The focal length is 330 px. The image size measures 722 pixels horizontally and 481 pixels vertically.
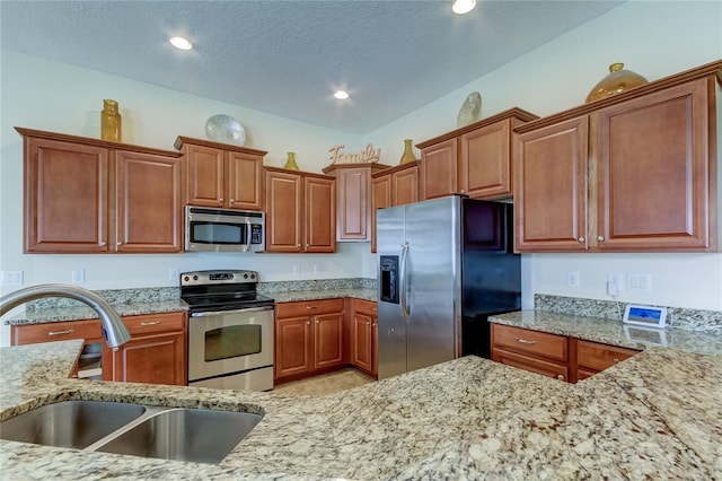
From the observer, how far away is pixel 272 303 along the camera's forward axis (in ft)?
10.9

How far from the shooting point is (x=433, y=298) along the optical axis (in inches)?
101

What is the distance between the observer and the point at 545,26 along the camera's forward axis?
8.10ft

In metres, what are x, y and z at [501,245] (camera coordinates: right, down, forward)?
(1.12, 0.04, 2.65)

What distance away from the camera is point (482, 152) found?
2645 mm

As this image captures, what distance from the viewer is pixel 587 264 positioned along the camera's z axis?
2402 millimetres

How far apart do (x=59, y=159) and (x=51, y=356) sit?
1966 mm

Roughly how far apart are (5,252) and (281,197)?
229cm

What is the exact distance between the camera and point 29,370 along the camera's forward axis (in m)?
1.21

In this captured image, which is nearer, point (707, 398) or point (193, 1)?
point (707, 398)

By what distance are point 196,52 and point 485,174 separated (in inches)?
101

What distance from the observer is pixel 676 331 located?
191cm

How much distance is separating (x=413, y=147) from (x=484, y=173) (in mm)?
1439

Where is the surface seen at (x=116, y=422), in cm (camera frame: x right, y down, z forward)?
(-76, 57, 104)

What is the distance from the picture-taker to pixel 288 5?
2213 mm

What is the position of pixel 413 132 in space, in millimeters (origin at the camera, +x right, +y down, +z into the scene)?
(620, -1273, 3936)

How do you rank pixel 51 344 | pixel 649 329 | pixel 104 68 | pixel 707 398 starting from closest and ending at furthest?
pixel 707 398 < pixel 51 344 < pixel 649 329 < pixel 104 68

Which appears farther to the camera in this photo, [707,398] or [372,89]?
[372,89]

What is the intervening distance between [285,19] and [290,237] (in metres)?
2.05

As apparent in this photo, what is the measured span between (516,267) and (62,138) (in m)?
3.74

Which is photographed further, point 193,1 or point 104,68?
point 104,68

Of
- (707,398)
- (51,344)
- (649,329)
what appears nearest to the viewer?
(707,398)

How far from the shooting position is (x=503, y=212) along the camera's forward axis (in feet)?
8.91
